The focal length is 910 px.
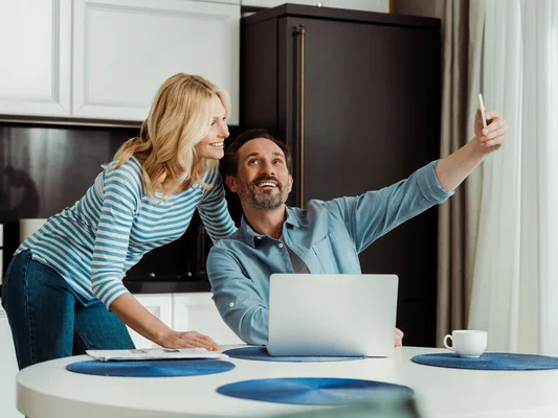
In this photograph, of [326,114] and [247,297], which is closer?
[247,297]

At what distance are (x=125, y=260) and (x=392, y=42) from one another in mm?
1903

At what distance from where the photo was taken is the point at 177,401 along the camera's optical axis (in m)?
1.20

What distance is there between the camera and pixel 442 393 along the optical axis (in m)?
1.29

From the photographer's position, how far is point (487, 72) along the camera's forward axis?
11.4 ft

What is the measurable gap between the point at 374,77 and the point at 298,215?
1.47 metres

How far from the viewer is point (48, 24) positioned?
138 inches

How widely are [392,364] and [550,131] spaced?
183cm

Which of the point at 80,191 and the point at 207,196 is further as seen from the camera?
the point at 80,191

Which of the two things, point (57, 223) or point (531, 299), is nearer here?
point (57, 223)

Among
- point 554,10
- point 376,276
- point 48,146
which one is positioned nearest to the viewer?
point 376,276

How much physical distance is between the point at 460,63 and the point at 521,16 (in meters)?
0.37

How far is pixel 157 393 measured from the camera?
1.27m

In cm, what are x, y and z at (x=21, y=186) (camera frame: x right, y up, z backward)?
(-108, 9, -383)

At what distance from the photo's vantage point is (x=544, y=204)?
10.4 feet

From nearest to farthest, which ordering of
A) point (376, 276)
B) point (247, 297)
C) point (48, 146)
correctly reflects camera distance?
point (376, 276) < point (247, 297) < point (48, 146)

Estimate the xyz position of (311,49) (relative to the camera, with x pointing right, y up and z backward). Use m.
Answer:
(0.13, 0.63, -3.58)

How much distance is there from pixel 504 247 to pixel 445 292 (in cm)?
41

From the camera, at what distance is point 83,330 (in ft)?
7.50

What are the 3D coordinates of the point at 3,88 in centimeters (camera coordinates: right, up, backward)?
(-104, 46, -345)

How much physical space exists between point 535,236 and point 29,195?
206cm

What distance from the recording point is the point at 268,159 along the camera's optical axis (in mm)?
2393

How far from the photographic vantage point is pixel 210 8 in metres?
3.73
